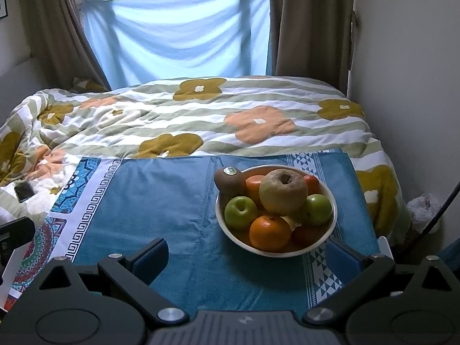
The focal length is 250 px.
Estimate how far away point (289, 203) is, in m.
0.356
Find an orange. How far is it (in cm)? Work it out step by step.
Pixel: (269, 233)
Opposite edges: (249, 228), (290, 238)
Apparent size = √((290 - 249)² + (238 - 228)²) = 42 px
Actual size ≈ 6.1 cm
Depth = focal length × actual size / apparent size = 250 × 6.1 / 42 = 36.3 cm
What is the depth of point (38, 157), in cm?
88.2
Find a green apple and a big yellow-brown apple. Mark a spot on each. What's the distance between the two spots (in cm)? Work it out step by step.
Green apple: at (240, 212), depth ≈ 37.8 cm
Big yellow-brown apple: at (284, 191), depth ≈ 35.4 cm
Offset across the image ≈ 7.0 cm
Depth offset = 37.8 - 35.4 = 2.4 cm
Straight-line distance = √(offset across the image² + depth offset²) = √(7.0² + 2.4²) = 7.4 cm
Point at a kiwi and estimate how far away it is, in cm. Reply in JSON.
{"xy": [229, 181], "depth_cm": 40.6}
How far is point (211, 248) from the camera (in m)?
0.385
